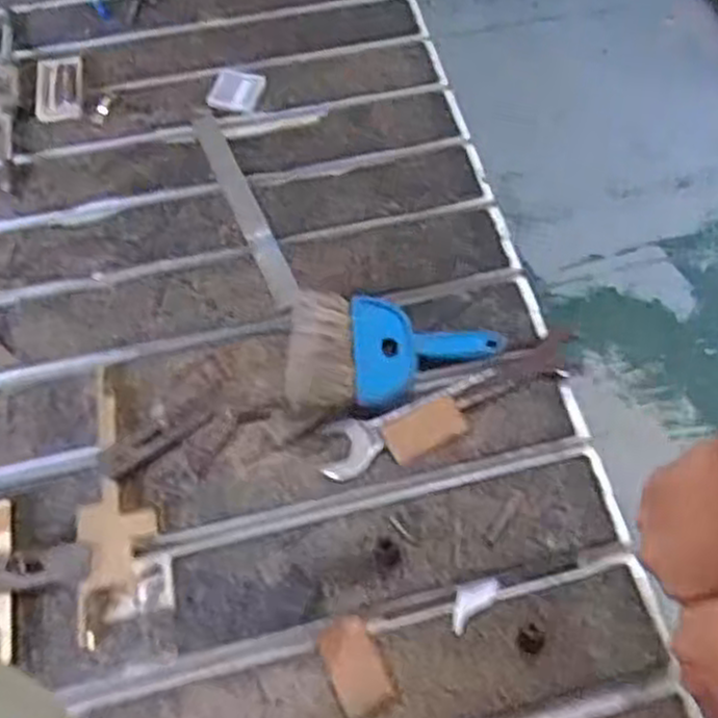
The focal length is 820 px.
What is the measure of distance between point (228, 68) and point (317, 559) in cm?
62.1

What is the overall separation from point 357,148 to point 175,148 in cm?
20.0

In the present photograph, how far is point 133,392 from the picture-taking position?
74.8cm

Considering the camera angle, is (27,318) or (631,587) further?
(27,318)

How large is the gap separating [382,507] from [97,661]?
0.24 metres

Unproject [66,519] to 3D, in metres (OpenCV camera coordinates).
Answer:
(-0.228, 0.128, 0.681)

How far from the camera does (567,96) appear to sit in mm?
2072

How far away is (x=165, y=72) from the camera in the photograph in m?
1.02

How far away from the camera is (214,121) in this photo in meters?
0.96

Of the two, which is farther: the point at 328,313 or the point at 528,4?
the point at 528,4

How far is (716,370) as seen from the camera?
1581 millimetres

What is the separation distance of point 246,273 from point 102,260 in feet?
0.47

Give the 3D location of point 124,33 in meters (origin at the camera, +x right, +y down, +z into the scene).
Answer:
(-0.284, -0.403, 1.071)

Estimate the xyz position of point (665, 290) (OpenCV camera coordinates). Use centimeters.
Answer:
(67.9, -15.1, 173.4)

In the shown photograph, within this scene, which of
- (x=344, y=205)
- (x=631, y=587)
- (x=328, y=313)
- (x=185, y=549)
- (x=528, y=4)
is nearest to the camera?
(x=631, y=587)

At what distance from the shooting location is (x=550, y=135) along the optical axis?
1.98m

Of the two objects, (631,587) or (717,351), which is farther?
(717,351)

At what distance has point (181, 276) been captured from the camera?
83.6 centimetres

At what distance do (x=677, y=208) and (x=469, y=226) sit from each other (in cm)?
128.6

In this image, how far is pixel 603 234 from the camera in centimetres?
181.5

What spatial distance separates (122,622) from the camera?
0.64m

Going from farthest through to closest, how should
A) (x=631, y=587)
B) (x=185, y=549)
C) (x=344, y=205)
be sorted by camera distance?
(x=344, y=205) → (x=185, y=549) → (x=631, y=587)

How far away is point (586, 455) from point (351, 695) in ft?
0.89
